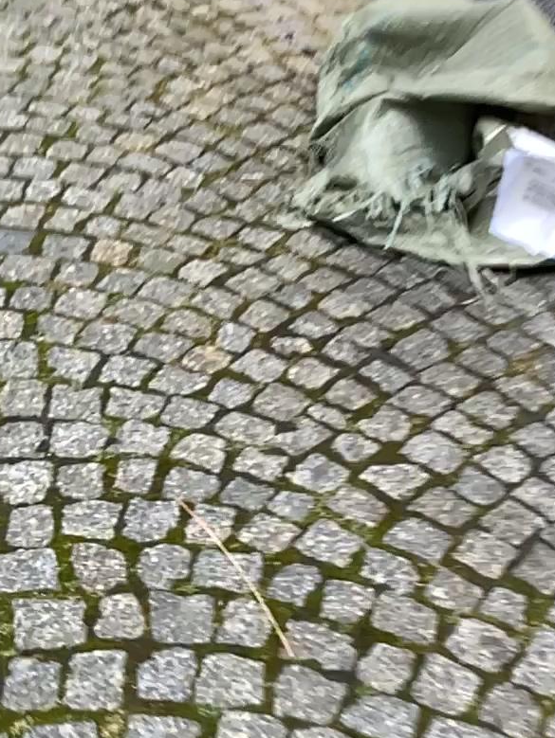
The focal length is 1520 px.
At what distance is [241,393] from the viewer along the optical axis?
1.60m

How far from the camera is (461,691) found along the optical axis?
1.27 metres

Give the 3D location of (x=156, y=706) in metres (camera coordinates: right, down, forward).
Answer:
(-0.09, 0.26, 1.23)

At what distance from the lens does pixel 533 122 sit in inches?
72.6

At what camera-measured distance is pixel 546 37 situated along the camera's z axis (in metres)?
1.87

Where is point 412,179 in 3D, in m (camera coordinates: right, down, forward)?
(0.17, -0.23, 1.85)

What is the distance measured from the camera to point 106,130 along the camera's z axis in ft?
6.83

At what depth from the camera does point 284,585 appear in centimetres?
135

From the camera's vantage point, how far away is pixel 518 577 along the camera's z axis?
1.38m

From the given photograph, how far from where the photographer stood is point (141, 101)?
7.10ft

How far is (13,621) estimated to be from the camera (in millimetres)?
1299

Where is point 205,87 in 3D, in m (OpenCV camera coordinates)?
(-0.11, -0.41, 2.21)
